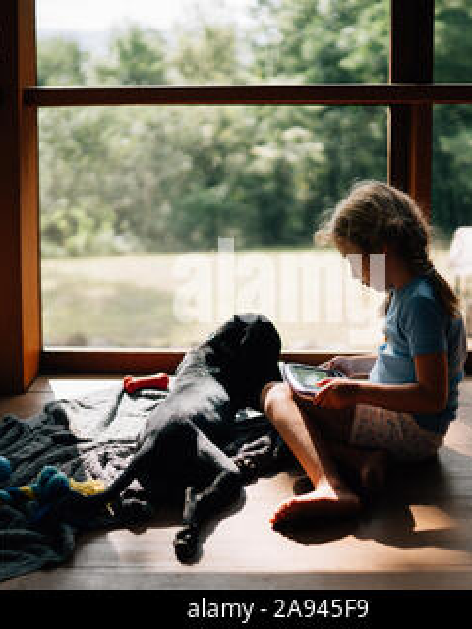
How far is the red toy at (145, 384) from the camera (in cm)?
295.5
